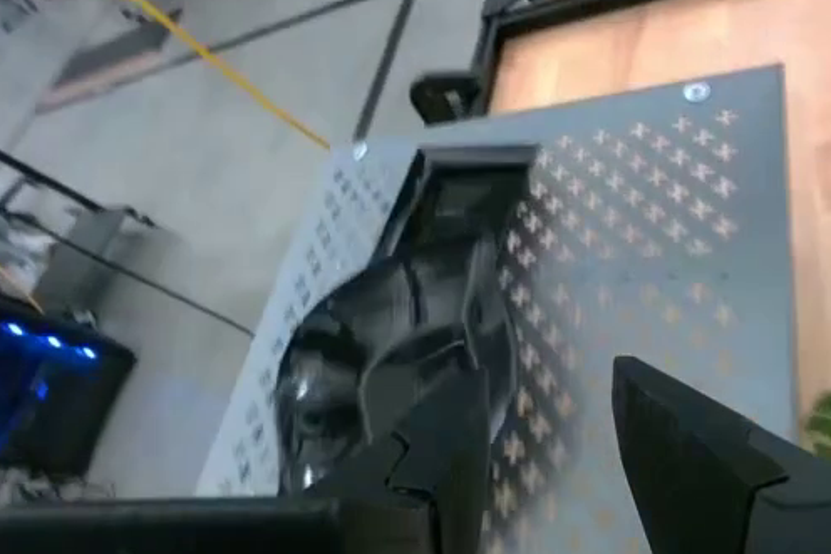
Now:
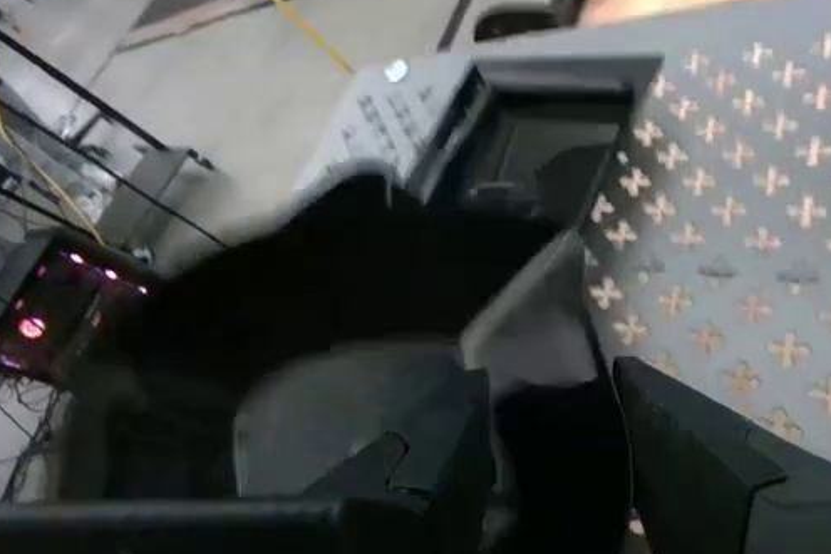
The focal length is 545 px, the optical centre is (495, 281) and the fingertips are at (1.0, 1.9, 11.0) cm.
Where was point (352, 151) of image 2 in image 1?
[334, 215]
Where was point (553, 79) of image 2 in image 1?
[475, 156]
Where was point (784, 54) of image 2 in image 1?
[616, 136]
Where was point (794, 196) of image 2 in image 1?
[624, 226]
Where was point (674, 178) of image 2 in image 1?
[556, 219]
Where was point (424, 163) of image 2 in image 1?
[393, 222]
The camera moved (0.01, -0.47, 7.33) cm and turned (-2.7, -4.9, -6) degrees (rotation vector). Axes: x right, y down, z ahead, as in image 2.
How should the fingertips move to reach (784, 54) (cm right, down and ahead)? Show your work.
In image 1: (616, 136)
Lens distortion: small
With the camera's turn undone = (616, 136) rotated by (2.7, 4.9, 6) degrees = (685, 121)
Shift in x = 685 - 784 = -99 px
Pixels from centre = 685 - 495 = 190 px
Depth = (focal length * move right - pixels from centre * move ahead) / shift = (545 * 0.01 - 190 * 7.33) / (-99) = (5.45 - 1392.7) / (-99) = -1387.25 / (-99) = 14.0 cm
Right of the camera ≈ 7.6 cm
Down from the camera ≈ -5.9 cm
From the fingertips = (right, down, depth) - fingertips = (7.6, -5.9, 14.0) - (1.0, 1.9, 11.0) = (6.6, -7.8, 3.0) cm
Between the fingers? no
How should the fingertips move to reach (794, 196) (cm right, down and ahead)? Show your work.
In image 1: (624, 226)
Lens distortion: small
With the camera's turn undone = (624, 226) rotated by (2.7, 4.9, 6) degrees = (682, 215)
Shift in x = 682 - 794 = -112 px
Pixels from centre = 682 - 495 = 187 px
Depth = (focal length * move right - pixels from centre * move ahead) / shift = (545 * 0.01 - 187 * 7.33) / (-112) = (5.45 - 1370.71) / (-112) = -1365.26 / (-112) = 12.2 cm
Right of the camera = (x - centre x) * depth / focal length = (794 - 495) * 12.2 / 545 = 6.7 cm
Down from the camera = (y - centre y) * depth / focal length = (196 - 281) * 12.2 / 545 = -1.9 cm
From the fingertips = (right, down, depth) - fingertips = (6.7, -1.9, 12.2) - (1.0, 1.9, 11.0) = (5.7, -3.8, 1.2) cm
Between the fingers? no
